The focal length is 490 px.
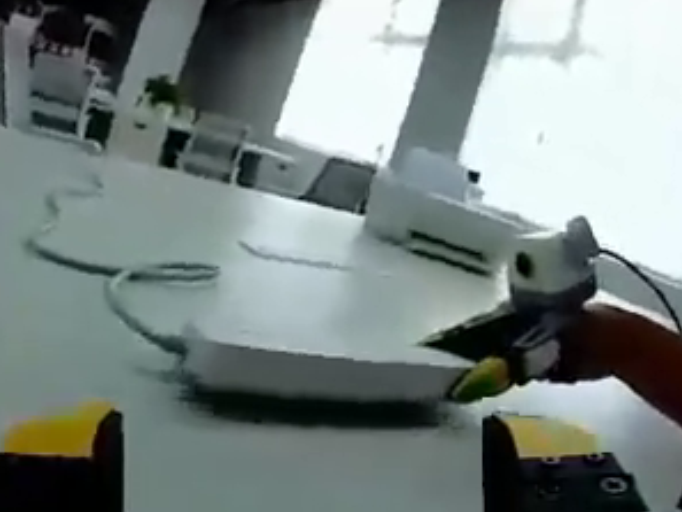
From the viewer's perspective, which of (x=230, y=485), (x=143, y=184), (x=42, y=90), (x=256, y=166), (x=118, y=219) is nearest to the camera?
(x=230, y=485)

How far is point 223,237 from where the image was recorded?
0.676 meters

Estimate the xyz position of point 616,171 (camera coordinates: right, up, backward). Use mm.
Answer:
(1607, 437, -2443)

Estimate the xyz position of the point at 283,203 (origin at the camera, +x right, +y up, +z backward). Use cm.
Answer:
(-14.9, 13.8, -125.3)

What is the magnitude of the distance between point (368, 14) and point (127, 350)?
177.05 inches

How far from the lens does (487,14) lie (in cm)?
313.8

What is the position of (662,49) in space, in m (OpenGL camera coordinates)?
(1.948, 1.128, -2.202)

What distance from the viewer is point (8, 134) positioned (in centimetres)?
80.2

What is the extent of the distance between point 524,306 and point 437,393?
0.334 ft

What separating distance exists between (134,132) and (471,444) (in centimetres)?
312.8

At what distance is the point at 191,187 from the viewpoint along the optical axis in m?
1.006

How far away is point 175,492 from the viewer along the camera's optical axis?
0.189 meters

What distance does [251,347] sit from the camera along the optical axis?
269mm

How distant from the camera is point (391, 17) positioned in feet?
12.835

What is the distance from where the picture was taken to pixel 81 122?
2.652 m

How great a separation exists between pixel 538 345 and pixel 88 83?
306.4cm

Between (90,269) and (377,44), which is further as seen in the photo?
(377,44)

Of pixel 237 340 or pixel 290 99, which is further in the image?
pixel 290 99

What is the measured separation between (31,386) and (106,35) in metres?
6.112

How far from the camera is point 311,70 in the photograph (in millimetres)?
4633

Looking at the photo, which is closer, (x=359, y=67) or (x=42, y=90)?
(x=42, y=90)

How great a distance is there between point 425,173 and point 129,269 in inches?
49.09

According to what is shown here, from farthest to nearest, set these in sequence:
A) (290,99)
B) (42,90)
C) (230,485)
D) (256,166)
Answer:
(290,99)
(256,166)
(42,90)
(230,485)
